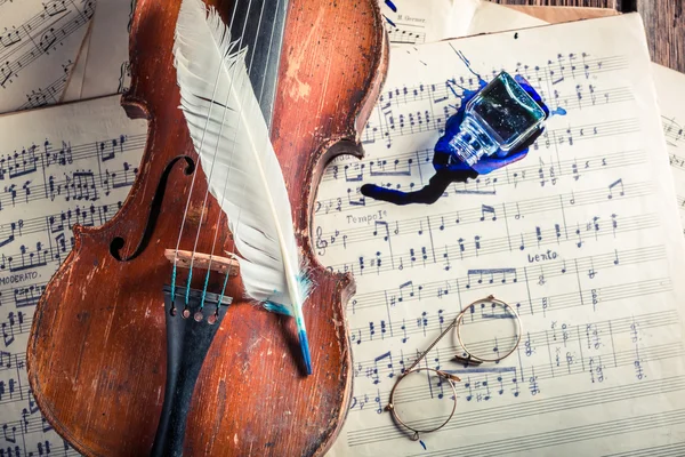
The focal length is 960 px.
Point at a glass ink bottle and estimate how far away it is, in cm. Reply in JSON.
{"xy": [497, 121], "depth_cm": 63.6}
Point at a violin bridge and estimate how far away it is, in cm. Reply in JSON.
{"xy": [203, 261], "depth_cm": 54.1}
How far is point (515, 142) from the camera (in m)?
0.641
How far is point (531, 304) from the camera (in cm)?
64.5
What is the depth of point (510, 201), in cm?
65.3
